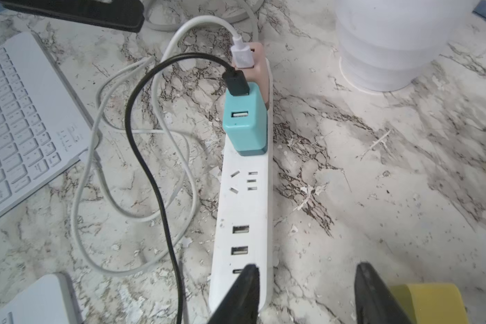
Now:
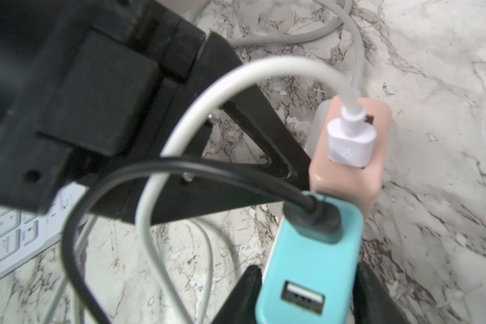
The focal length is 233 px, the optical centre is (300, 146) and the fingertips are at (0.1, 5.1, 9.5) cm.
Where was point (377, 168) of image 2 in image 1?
[259, 66]
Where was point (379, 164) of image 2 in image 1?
[260, 65]
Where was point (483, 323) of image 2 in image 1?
[331, 146]
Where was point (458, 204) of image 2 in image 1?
[324, 100]
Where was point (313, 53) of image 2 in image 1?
[240, 29]
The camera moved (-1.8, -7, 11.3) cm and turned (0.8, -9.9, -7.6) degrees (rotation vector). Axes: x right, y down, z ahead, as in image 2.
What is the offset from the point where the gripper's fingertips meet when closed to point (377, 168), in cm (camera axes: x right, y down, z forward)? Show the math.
Match in image 1: (259, 66)
Lens distortion: small, but non-square pixels can throw off triangulation
Depth ≈ 8.1 cm
Right of the camera = (x - centre x) × depth / focal length = (377 - 300) × 8.1 / 233 = 2.7 cm
Down from the camera = (y - centre y) × depth / focal length = (168 - 146) × 8.1 / 233 = 0.8 cm
Offset = (right, down, depth) - fingertips = (2.7, 0.8, 8.1) - (0.1, 5.1, 9.5) = (2.6, -4.3, -1.4) cm
Between the fingers? no
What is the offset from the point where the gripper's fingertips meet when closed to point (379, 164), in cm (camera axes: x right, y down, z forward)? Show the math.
Match in image 1: (260, 65)
Lens distortion: small, but non-square pixels can throw off triangulation
Depth ≈ 8.2 cm
Right of the camera = (x - centre x) × depth / focal length = (379 - 300) × 8.2 / 233 = 2.8 cm
Down from the camera = (y - centre y) × depth / focal length = (164 - 146) × 8.2 / 233 = 0.6 cm
Offset = (right, down, depth) - fingertips = (2.8, 0.6, 8.2) - (0.1, 5.1, 9.5) = (2.7, -4.5, -1.3) cm
Between the fingers? no
